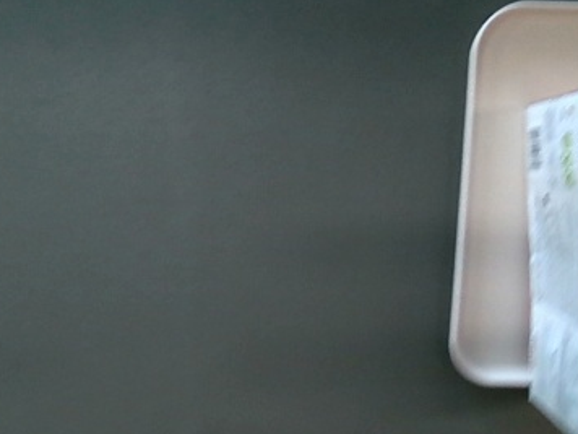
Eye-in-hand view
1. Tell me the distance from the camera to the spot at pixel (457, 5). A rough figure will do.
43 centimetres
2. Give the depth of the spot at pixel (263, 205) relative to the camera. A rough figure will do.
45 centimetres
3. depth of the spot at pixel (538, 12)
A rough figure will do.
43 centimetres
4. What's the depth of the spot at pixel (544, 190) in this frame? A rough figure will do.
42 centimetres
